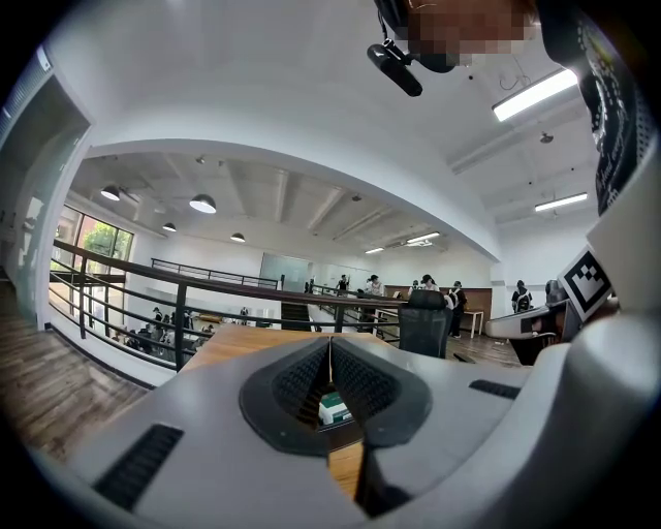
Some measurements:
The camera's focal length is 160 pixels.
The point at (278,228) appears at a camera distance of 19 feet.
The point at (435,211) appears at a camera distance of 6 feet.
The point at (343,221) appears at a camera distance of 18 feet.
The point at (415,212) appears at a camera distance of 6 feet.
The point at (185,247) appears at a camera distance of 15 feet.
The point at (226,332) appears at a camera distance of 2 feet.
